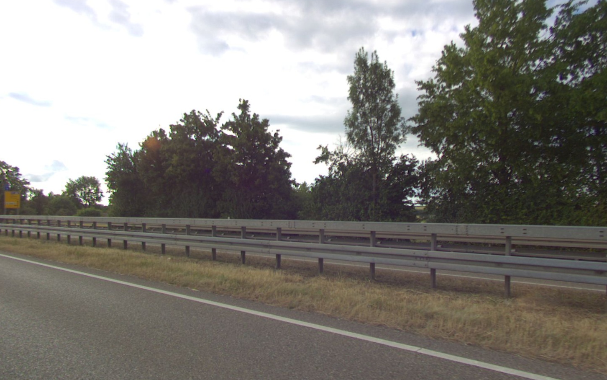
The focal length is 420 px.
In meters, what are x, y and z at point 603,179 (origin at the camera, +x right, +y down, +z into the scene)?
(11.74, -0.40, 16.80)

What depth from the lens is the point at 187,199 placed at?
33652 mm

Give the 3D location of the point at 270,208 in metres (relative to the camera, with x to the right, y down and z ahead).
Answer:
(-2.24, 1.19, 28.12)

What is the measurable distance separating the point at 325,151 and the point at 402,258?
16856 millimetres

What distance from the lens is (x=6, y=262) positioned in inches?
452

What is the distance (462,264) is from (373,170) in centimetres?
1533

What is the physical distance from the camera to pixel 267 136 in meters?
27.7

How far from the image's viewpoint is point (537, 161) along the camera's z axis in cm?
1774

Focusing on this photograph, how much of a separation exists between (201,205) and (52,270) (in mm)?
22316

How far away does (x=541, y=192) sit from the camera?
17470 millimetres

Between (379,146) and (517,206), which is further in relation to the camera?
(379,146)

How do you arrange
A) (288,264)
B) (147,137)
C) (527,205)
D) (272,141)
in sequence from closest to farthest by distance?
1. (288,264)
2. (527,205)
3. (272,141)
4. (147,137)

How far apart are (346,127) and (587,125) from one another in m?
10.4

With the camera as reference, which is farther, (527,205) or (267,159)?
(267,159)

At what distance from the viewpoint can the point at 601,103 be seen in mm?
14770

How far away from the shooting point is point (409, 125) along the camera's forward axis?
70.8ft

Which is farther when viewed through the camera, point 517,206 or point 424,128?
point 424,128

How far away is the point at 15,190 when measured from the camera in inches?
2627

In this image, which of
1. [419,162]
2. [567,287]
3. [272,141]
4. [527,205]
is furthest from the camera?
[272,141]

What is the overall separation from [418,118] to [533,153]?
16.9 ft

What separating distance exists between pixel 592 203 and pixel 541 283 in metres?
10.3

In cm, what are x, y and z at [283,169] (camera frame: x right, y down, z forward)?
(-130, -133, 2742)

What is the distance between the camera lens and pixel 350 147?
24618 millimetres
